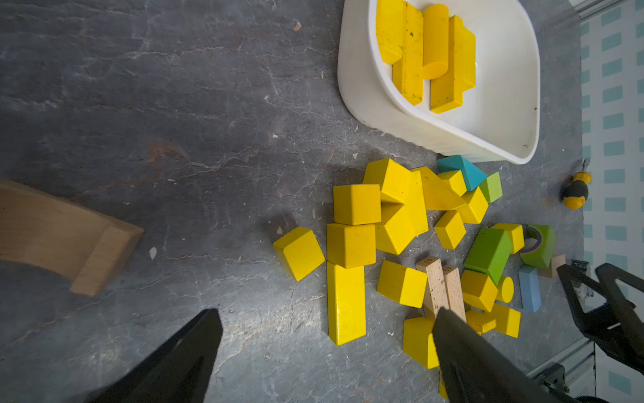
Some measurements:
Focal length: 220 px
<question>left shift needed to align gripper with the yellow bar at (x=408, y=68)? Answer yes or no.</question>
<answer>No.</answer>
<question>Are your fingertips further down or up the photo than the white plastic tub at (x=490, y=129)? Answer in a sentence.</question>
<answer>In the photo, the fingertips appear further down.</answer>
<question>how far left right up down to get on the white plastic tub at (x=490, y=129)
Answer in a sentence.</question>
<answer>The offset is 8.5 inches right and 1.1 inches up.</answer>
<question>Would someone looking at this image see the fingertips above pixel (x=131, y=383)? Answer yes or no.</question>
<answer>Yes.</answer>
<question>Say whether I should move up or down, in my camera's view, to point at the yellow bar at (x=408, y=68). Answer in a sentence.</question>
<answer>Shift up.</answer>
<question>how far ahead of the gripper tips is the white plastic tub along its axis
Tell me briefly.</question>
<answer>9.2 inches.</answer>
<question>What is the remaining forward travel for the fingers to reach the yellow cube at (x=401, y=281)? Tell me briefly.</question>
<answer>Looks like 3.3 inches.</answer>
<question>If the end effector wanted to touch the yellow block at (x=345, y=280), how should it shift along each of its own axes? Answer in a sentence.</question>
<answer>The fingertips will meet the yellow block at (x=345, y=280) after a gripper-frame move of 0.7 inches right, 2.1 inches down and 2.9 inches forward.</answer>
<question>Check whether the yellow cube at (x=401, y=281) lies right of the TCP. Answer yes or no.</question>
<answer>Yes.</answer>
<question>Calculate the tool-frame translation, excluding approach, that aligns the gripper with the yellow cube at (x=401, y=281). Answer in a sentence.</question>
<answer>The alignment correction needed for the yellow cube at (x=401, y=281) in the tool frame is 2.7 inches right and 2.5 inches down.</answer>
